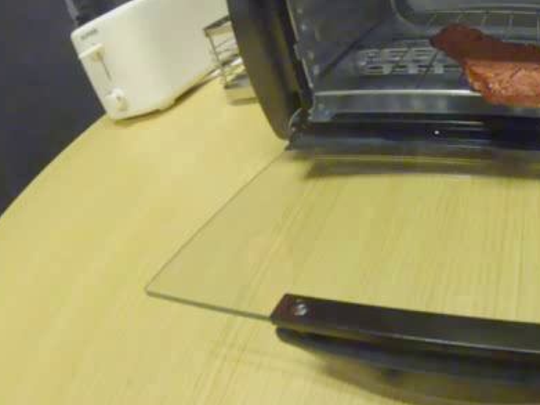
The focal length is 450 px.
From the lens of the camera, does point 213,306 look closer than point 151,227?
Yes

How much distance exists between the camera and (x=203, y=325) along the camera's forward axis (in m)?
0.226

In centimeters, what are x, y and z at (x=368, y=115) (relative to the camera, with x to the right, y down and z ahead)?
(6.1, -6.6, 28.3)

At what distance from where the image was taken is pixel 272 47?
272mm

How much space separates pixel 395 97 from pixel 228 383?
216mm

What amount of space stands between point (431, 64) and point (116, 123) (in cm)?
46.1

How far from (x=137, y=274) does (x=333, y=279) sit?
13.9 cm

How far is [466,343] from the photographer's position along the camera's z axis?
4.66 inches

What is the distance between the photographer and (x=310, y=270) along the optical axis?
0.766 feet

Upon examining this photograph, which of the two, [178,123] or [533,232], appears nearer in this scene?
[533,232]

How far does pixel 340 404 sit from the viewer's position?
0.532 ft

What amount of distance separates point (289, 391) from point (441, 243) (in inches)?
4.57

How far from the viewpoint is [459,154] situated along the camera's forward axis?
26.3cm

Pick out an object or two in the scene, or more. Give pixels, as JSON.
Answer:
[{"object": "wire rack", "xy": [392, 61]}, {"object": "wooden table", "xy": [33, 376]}]

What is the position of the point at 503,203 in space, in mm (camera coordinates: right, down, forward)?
(132, -1, 230)

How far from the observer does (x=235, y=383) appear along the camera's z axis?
0.190 m

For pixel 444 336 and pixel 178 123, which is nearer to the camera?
pixel 444 336

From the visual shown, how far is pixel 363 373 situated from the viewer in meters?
0.170
